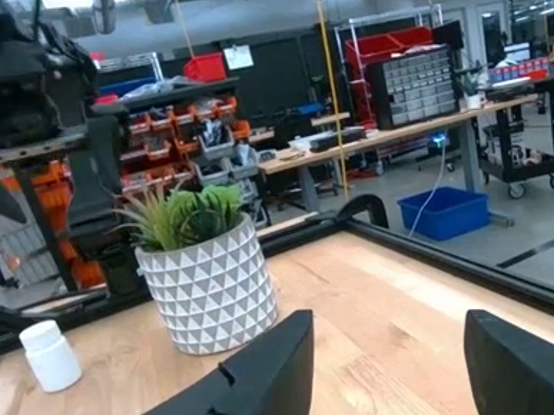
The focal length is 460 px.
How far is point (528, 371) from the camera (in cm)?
7.5
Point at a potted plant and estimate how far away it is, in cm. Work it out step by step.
Pixel: (195, 238)
Opposite edges: (147, 284), (257, 244)
Apparent size = √((257 - 147)² + (284 - 244)²) = 117 px
True size ≈ 12.2 cm
Distance from the camera = focal length × true size / apparent size = 460 × 12.2 / 117 = 48.0 cm
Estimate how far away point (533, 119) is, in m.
3.65
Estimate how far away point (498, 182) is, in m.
3.59
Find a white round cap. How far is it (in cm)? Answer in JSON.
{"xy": [40, 337], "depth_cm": 49.1}
